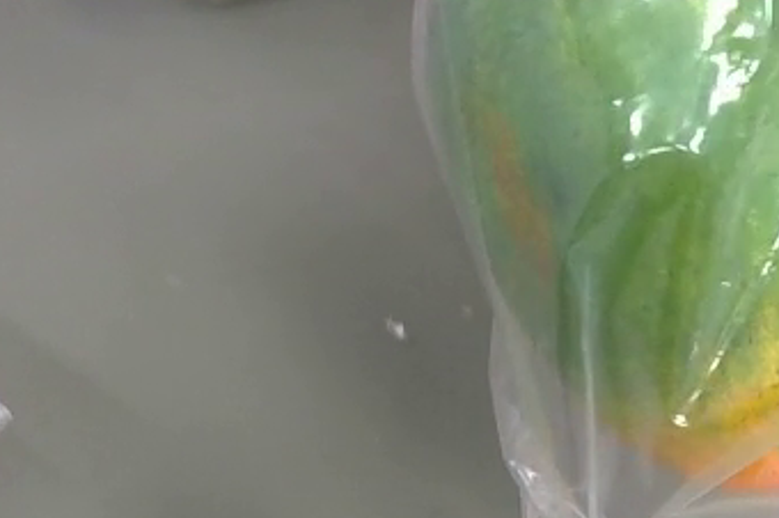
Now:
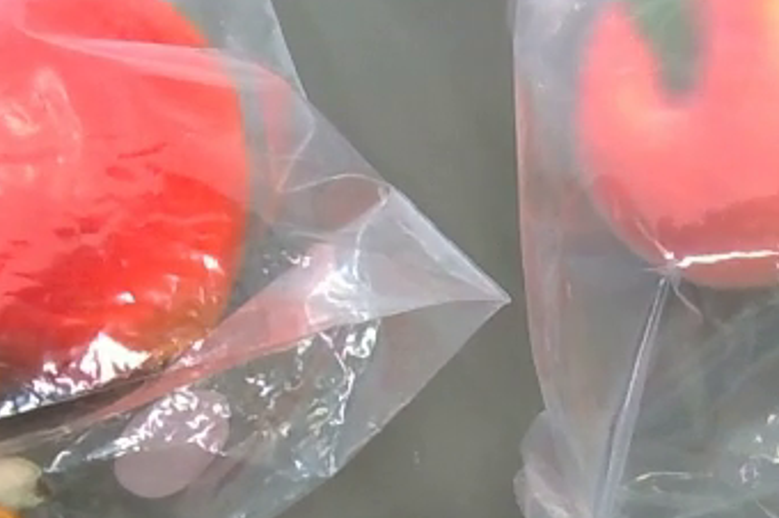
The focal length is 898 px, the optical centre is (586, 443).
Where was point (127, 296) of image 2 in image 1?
out of view
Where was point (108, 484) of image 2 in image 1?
out of view
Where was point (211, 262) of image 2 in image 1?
out of view
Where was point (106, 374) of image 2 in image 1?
out of view
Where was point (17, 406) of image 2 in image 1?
out of view
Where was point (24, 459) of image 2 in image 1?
out of view
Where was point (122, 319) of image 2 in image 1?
out of view
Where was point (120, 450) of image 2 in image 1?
out of view
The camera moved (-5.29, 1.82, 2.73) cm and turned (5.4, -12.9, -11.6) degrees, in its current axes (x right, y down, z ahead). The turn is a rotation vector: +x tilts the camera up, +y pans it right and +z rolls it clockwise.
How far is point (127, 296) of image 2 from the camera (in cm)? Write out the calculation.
In image 1: out of view, so can't triangulate
Depth ≈ 14.9 cm
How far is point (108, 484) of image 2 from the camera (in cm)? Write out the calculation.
In image 1: out of view, so can't triangulate
Depth ≈ 14.5 cm
